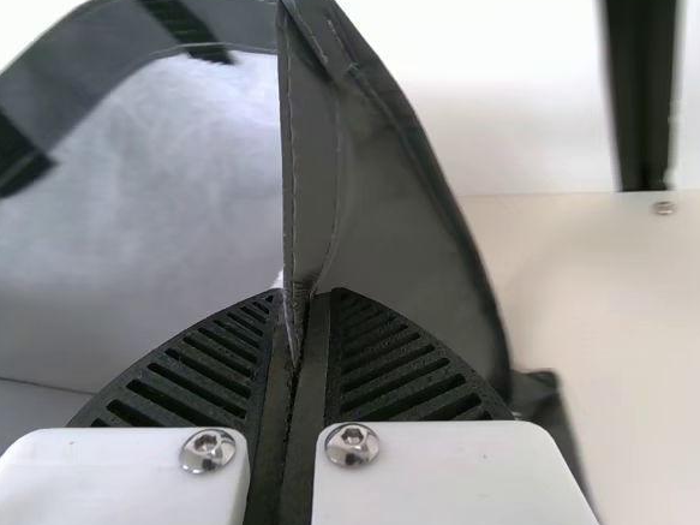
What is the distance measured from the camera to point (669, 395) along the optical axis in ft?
1.141

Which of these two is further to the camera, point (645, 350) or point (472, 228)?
point (472, 228)

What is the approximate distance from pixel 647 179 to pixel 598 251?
7.3 centimetres

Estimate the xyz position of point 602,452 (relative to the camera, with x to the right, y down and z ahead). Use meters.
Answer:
(0.189, 0.142, 0.352)

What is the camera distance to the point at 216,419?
7.7 centimetres

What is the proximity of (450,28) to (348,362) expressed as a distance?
0.316 metres

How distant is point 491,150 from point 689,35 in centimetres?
17.2

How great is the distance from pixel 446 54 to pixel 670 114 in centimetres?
16.9

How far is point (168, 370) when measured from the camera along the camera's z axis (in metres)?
0.085

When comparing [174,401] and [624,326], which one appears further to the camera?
[624,326]

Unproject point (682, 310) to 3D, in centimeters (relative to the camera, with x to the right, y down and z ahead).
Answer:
(26.1, 3.8, 37.0)

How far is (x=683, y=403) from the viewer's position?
342 millimetres

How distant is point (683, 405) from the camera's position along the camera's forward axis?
34.1 centimetres

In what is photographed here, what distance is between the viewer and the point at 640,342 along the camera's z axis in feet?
1.223

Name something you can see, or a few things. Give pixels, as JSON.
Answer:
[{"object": "gray bag", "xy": [388, 222]}]

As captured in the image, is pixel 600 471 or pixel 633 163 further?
pixel 633 163

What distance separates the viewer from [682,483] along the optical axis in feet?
1.054

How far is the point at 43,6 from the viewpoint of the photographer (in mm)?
450
